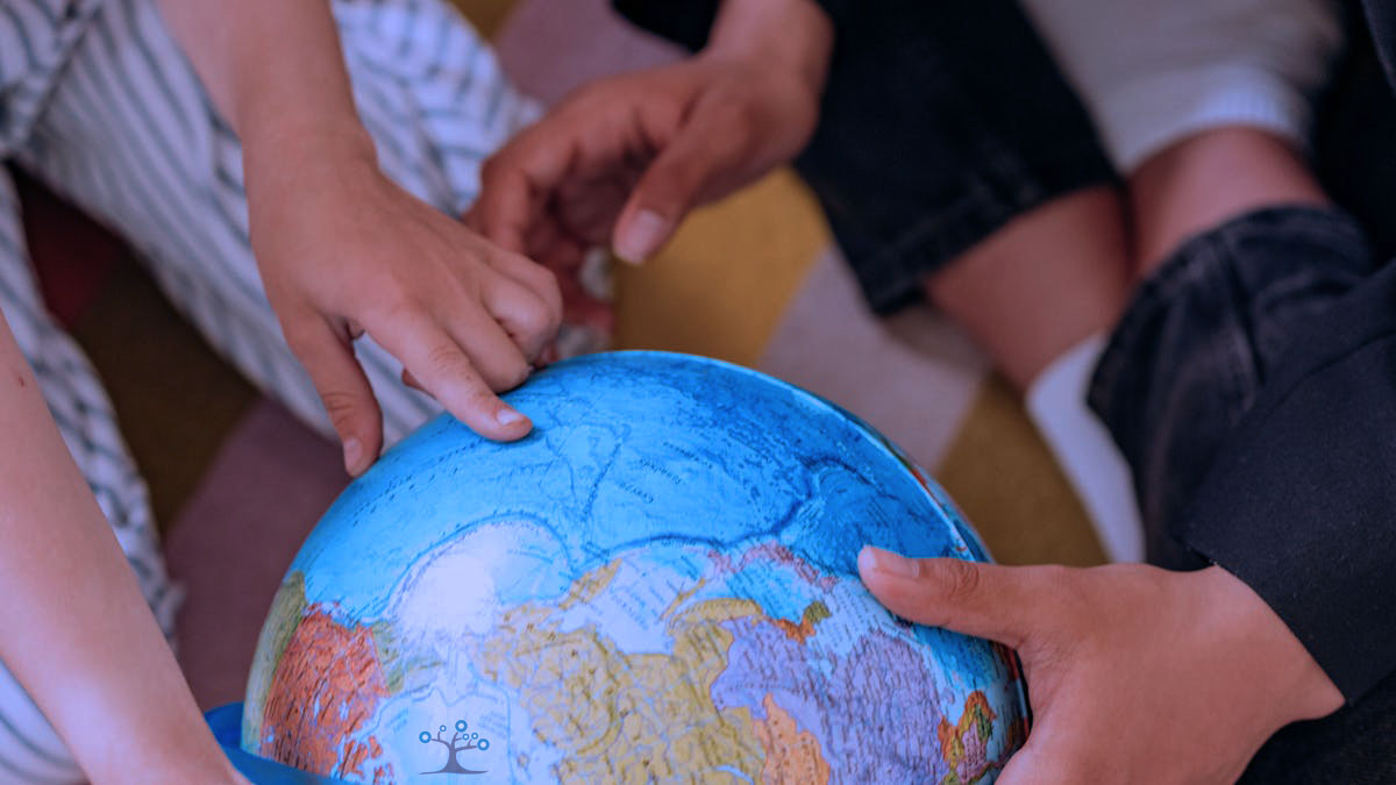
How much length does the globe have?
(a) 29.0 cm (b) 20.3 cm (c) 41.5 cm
a
